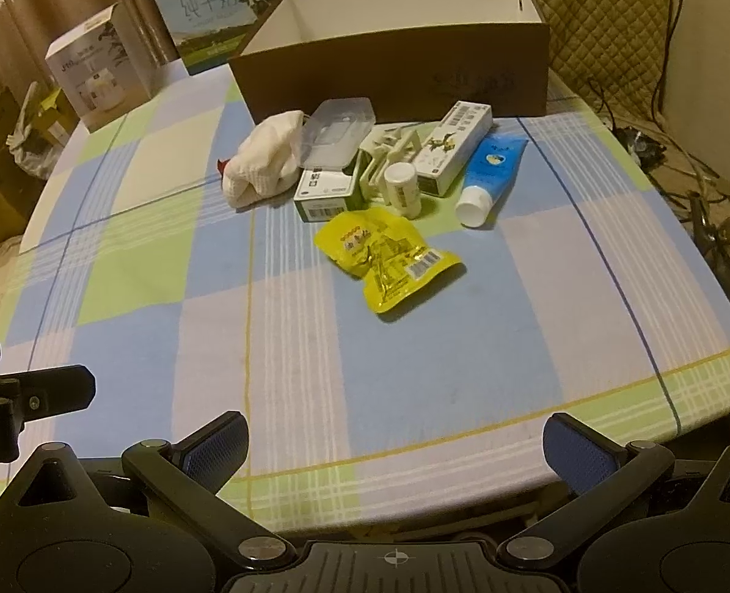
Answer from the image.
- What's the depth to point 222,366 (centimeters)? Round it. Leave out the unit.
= 35
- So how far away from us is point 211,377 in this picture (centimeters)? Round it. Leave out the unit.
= 35
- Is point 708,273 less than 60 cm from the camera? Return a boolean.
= True
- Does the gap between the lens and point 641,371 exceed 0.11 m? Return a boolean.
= True
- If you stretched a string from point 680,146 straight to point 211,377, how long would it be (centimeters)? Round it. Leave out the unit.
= 101
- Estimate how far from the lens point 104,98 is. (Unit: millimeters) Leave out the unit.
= 609
